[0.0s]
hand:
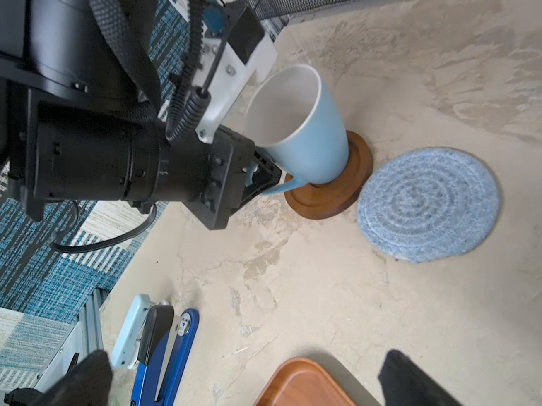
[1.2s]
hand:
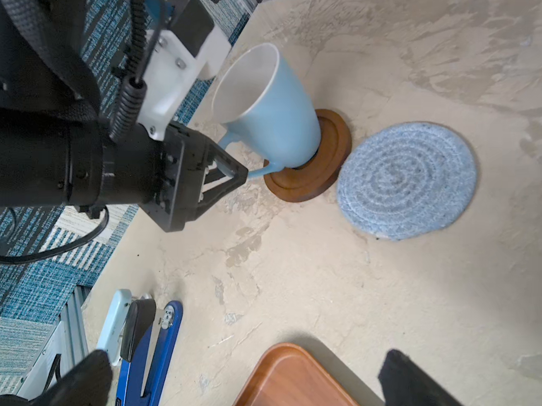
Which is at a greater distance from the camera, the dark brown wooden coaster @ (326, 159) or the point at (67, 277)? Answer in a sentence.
The point at (67, 277) is the farther one.
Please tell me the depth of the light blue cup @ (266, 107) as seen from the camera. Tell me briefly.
Looks like 24.3 cm.
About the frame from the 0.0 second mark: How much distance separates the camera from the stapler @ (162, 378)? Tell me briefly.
Around 33.0 cm.
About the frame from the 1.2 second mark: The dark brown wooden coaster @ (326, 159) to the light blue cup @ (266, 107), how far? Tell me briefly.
Approximately 9.4 cm.
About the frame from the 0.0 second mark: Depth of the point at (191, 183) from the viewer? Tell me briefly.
Estimated at 20.1 cm.
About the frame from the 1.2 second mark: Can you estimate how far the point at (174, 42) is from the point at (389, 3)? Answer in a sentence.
I'd say 29.8 cm.
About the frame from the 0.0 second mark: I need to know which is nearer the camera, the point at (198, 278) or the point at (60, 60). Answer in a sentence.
I'd say the point at (60, 60).
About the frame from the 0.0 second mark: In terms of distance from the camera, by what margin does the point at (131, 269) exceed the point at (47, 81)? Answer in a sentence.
The point at (131, 269) is farther by 43.2 cm.
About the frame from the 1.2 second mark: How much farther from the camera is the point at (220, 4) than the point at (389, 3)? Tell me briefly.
Something like 25.5 cm.
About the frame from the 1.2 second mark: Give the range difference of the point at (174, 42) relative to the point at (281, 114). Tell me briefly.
Approximately -7.3 cm.
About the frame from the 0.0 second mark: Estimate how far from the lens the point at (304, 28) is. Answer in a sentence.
The depth is 55.5 cm.
